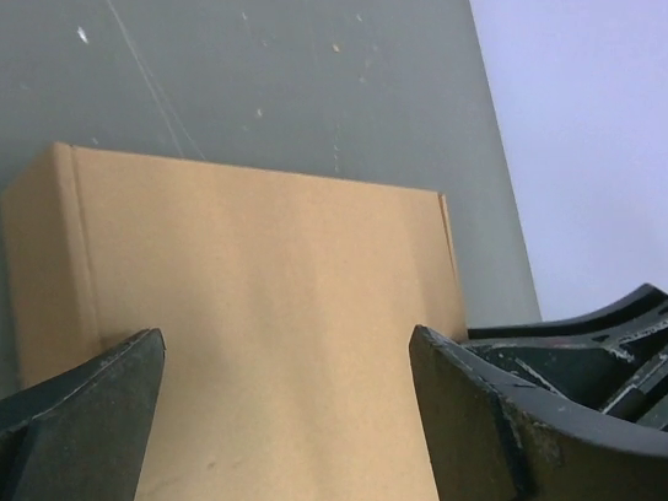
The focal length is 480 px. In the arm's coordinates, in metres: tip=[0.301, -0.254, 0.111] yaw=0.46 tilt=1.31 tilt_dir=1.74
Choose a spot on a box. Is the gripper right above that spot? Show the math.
Box: pixel (287, 286)
Where the gripper would land: (204, 353)
Error right in the picture ≈ 0.040 m
Error up in the picture ≈ 0.034 m
Picture right, in the arm's axes = (cos(yaw), sin(yaw)) = (cos(0.46), sin(0.46)) = (0.896, 0.444)
Picture up, in the arm's axes = (-sin(yaw), cos(yaw)) = (-0.444, 0.896)
Move = error right × picture right + error up × picture up = 0.040 × (0.896, 0.444) + 0.034 × (-0.444, 0.896) = (0.021, 0.048) m
Target = tip + move = (0.301, -0.254) + (0.021, 0.048) = (0.322, -0.206) m
Distance to move = √(0.021² + 0.048²) = 0.052 m
Lined up (within 0.02 m)? 0.052 ≥ 0.02, so no
